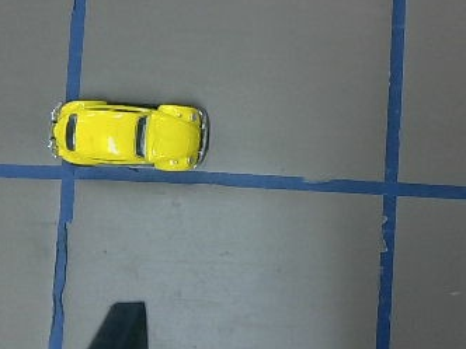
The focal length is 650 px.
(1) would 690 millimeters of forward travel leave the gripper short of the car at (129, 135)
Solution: No.
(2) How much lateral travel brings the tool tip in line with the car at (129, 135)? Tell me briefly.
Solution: For the car at (129, 135): 126 millimeters to the left.
